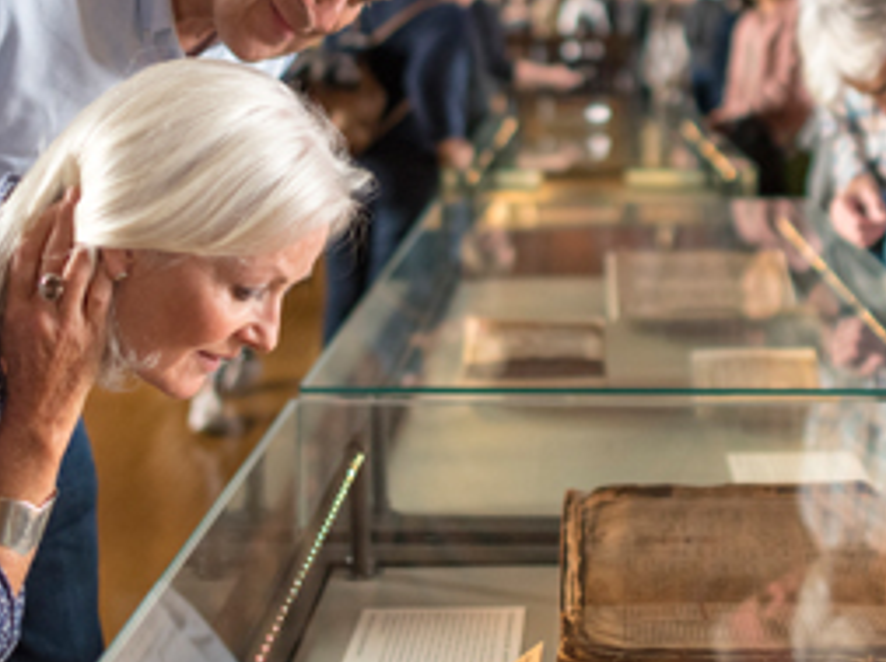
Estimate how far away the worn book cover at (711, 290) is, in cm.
288.3
